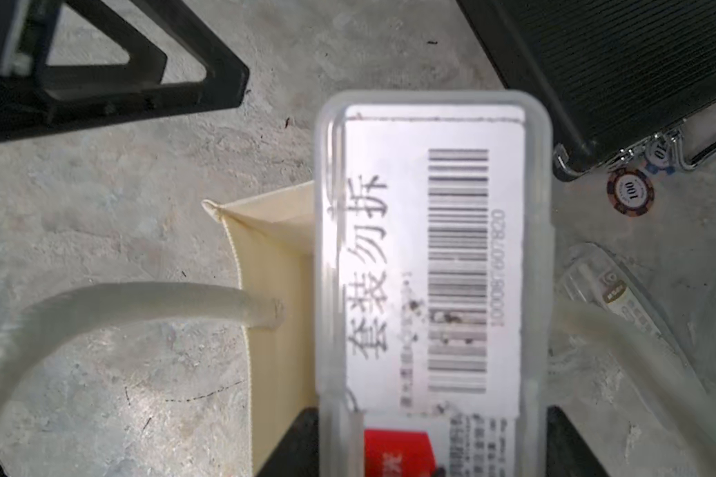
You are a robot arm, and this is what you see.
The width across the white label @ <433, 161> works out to 1.2 in.
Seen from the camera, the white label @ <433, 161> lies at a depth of 3.2 in.
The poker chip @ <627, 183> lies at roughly 15.5 in from the camera.
